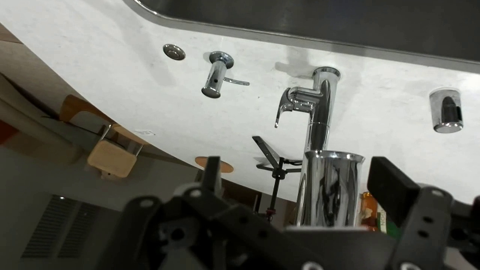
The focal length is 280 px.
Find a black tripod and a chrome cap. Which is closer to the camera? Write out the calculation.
Black tripod: pixel (278, 172), depth ≈ 101.7 cm
Chrome cap: pixel (446, 111), depth ≈ 46.6 cm
Compare the depths: 46.6 < 101.7
Closer: chrome cap
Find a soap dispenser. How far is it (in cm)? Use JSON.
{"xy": [216, 76], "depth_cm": 51.5}
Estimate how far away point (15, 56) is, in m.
2.79
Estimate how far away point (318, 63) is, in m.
0.49
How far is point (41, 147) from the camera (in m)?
4.37
